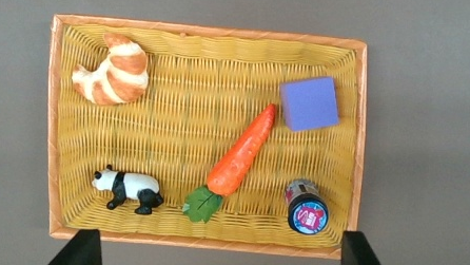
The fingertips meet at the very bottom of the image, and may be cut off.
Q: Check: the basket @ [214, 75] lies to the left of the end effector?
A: yep
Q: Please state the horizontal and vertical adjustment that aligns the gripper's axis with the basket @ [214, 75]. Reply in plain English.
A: Shift 3.5 cm left and 6.1 cm up.
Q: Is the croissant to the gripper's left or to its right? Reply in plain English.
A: Left!
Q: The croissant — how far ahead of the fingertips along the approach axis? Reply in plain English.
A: 36.0 cm ahead.
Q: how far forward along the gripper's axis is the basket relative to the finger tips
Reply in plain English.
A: Looks like 41.2 cm.
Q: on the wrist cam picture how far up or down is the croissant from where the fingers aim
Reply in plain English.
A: A correction of 5.6 cm up.
